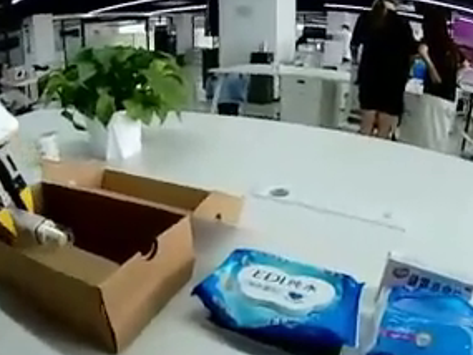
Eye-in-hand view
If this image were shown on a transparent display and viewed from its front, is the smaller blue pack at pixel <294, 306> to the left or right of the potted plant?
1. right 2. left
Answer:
1
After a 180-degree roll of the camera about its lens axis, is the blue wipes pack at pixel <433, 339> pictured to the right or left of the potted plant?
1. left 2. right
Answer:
1
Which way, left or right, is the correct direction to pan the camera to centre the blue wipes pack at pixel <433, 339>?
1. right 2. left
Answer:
1
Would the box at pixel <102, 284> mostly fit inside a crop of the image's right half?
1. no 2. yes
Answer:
1
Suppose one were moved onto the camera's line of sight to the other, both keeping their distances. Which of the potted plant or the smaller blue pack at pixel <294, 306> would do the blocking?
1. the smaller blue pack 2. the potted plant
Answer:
1
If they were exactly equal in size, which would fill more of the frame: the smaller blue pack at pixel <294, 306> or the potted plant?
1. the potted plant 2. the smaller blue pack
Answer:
2
